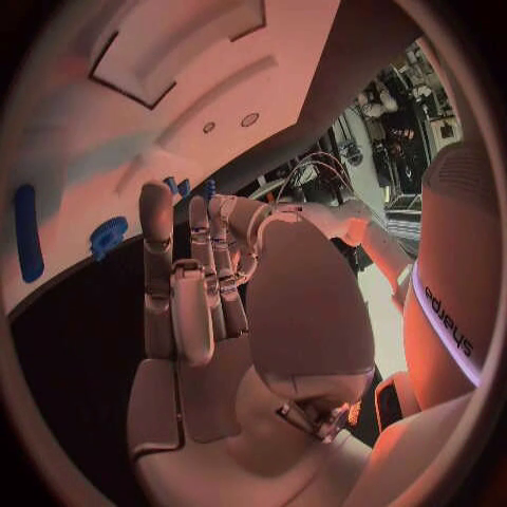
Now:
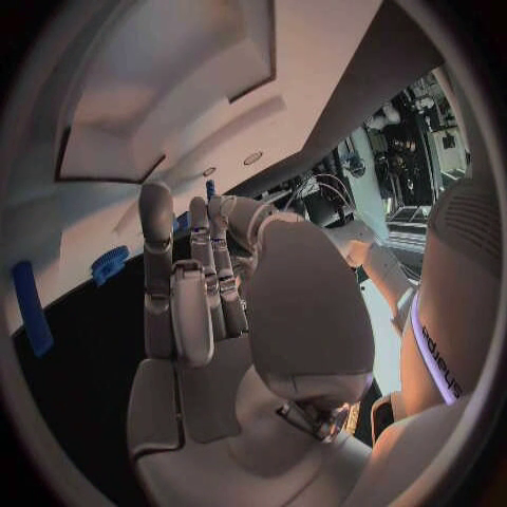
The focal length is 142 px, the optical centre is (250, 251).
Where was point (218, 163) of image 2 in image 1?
[217, 117]
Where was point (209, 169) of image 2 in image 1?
[209, 124]
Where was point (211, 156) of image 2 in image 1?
[211, 108]
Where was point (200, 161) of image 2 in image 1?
[200, 111]
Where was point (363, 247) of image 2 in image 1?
[362, 224]
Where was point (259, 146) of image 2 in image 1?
[255, 105]
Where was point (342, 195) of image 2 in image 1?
[340, 175]
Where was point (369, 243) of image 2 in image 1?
[367, 220]
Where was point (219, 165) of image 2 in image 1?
[218, 120]
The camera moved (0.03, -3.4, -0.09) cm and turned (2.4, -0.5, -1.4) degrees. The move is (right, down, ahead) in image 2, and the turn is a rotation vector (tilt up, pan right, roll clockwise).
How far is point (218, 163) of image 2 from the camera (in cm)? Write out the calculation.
In image 1: (217, 117)
Lens distortion: too large to triangulate
Depth ≈ 11.6 cm
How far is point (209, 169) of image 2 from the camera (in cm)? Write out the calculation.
In image 1: (209, 124)
Lens distortion: too large to triangulate
Depth ≈ 11.9 cm
